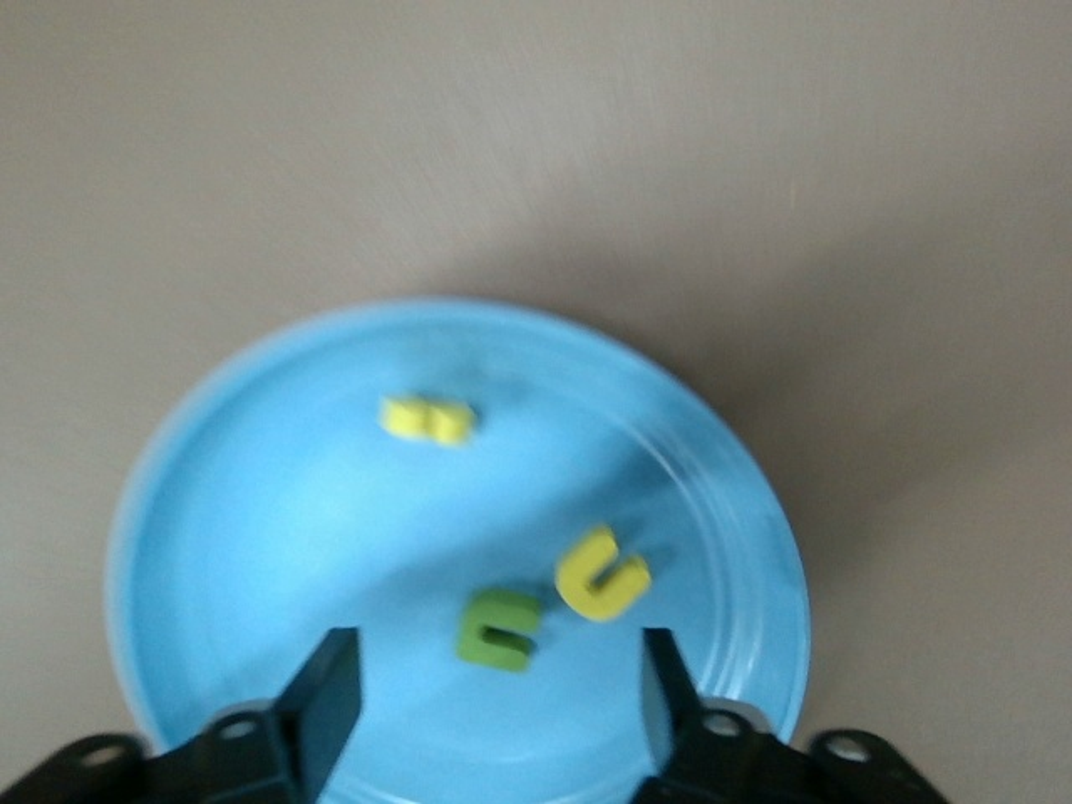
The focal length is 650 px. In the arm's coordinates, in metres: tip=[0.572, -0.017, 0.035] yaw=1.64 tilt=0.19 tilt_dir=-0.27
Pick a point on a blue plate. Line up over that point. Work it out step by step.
Blue plate: at (277, 520)
Spot straight below the gripper: (515, 578)
Offset right in the picture ≈ -0.074 m
Offset up in the picture ≈ 0.019 m
Picture right, in the arm's axes = (cos(yaw), sin(yaw)) = (cos(1.64), sin(1.64)) = (-0.069, 0.998)
Picture up, in the arm's axes = (-sin(yaw), cos(yaw)) = (-0.998, -0.069)
Move = offset right * picture right + offset up * picture up = -0.074 * (-0.069, 0.998) + 0.019 * (-0.998, -0.069) = (-0.014, -0.075) m
New position = tip + move = (0.572, -0.017) + (-0.014, -0.075) = (0.558, -0.092) m
Distance to move = sqrt((-0.014)^2 + (-0.075)^2) = 0.076 m
Already lined up (within 0.02 m)? 0.076 >= 0.02, so no
